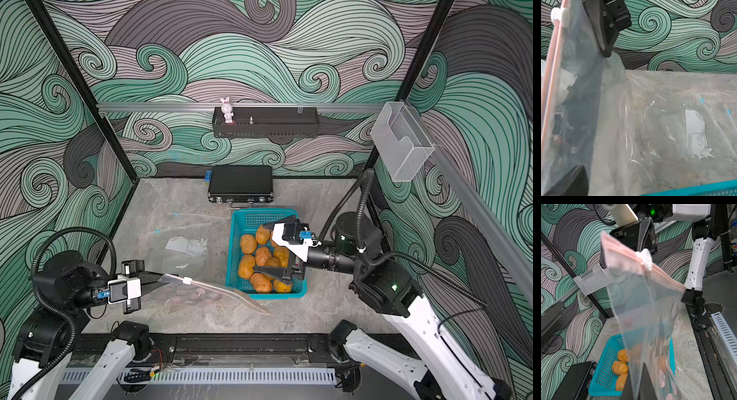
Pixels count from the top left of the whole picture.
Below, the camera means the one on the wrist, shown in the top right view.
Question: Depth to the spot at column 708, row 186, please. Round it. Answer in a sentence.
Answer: The camera is 42 cm from the spot at column 708, row 186.

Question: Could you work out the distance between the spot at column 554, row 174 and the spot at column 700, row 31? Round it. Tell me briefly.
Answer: Approximately 78 cm.

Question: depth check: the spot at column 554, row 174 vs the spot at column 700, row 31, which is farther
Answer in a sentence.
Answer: It's the spot at column 700, row 31.

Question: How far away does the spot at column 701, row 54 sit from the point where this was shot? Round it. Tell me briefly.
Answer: Approximately 88 cm.

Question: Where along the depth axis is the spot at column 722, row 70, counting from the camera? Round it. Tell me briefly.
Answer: Depth: 96 cm.

